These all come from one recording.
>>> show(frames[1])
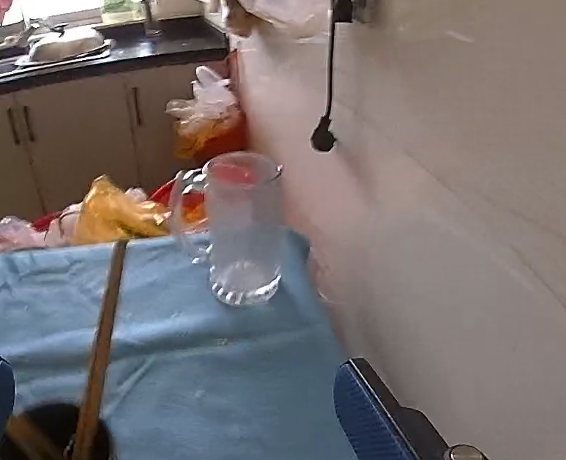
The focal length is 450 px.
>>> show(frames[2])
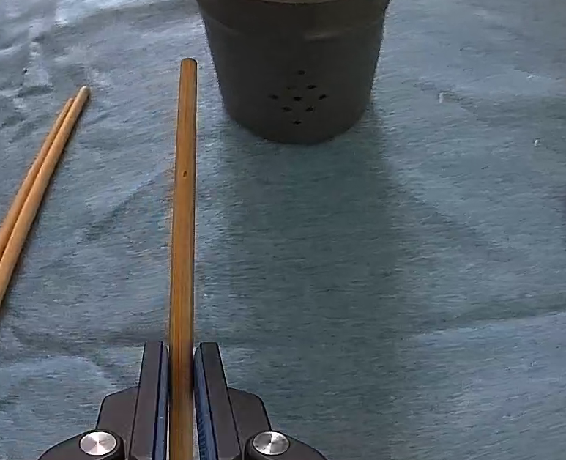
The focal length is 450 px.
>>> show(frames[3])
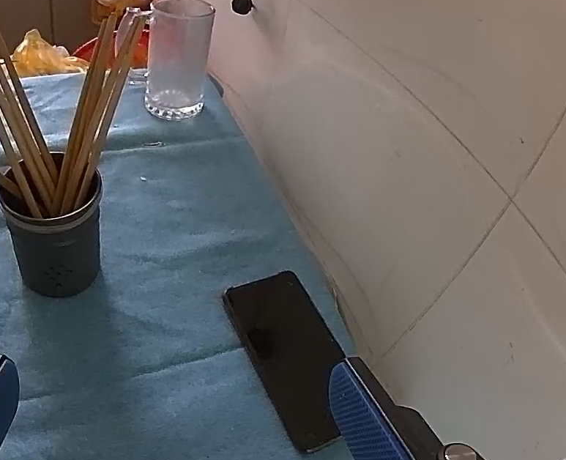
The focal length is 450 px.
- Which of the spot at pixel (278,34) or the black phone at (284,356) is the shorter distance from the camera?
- The black phone at (284,356) is closest.
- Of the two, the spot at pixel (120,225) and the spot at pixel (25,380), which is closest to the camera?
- The closer one is the spot at pixel (25,380).
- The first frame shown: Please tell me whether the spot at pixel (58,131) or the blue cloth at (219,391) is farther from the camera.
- The farther one is the spot at pixel (58,131).
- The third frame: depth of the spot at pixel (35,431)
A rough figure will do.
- About 0.26 meters from the camera.
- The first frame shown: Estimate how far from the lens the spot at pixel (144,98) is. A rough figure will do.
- 1.35 meters.
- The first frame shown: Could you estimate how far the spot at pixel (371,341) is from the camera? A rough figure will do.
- 0.64 meters, roughly.
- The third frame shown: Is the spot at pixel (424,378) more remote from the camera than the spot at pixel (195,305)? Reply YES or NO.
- YES.
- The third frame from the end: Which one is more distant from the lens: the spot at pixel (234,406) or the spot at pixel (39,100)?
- The spot at pixel (39,100) is the farther one.
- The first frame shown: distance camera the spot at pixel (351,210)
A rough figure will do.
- I'd estimate 0.67 meters.
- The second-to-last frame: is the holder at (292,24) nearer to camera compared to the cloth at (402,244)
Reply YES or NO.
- YES.
